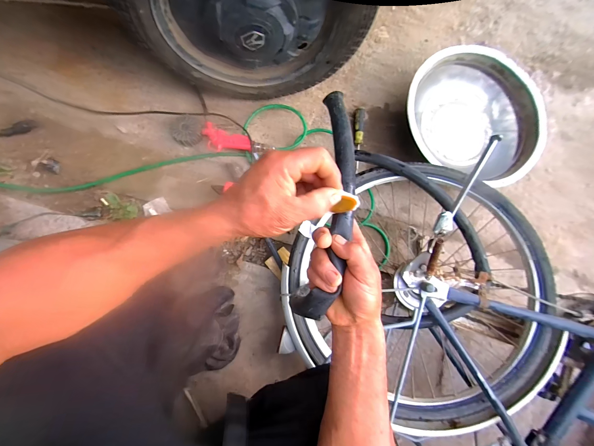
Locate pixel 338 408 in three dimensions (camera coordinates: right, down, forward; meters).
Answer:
(0.048, 0.217, 0.296)

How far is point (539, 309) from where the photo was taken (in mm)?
518

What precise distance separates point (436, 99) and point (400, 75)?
127 millimetres

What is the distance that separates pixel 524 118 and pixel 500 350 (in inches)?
25.78

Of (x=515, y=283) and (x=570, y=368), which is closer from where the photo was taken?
(x=570, y=368)

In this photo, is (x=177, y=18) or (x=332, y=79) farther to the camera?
(x=332, y=79)

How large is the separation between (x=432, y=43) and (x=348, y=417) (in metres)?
0.976

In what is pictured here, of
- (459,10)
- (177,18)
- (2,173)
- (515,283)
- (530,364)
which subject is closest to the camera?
(177,18)

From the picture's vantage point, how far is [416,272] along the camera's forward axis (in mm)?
504

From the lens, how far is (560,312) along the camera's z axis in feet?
1.738

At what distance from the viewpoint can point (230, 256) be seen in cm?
65.2

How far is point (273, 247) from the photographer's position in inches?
25.11

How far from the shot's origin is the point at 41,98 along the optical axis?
62.2cm

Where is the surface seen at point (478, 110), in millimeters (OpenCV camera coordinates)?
(501, -312, 696)

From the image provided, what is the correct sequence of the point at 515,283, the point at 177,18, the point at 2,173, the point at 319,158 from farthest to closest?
the point at 515,283
the point at 2,173
the point at 177,18
the point at 319,158

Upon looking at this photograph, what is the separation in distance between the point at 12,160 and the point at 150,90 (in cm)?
36.4

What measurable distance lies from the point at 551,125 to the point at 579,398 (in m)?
0.757

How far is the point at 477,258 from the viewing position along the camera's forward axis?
523 mm

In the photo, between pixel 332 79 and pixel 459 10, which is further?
pixel 459 10

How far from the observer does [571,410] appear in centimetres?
51.2

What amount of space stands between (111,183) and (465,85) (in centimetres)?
97.4

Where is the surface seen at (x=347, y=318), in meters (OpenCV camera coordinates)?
(0.059, 0.111, 0.295)

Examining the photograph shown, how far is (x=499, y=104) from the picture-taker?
2.343ft
